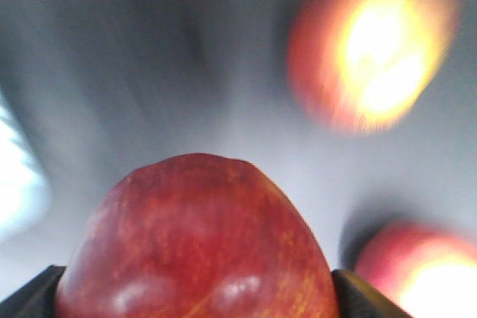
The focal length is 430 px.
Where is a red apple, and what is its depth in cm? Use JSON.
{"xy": [197, 296], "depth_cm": 8.6}
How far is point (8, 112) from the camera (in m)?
0.262
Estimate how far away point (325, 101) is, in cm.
22.9
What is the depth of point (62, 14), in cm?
25.7
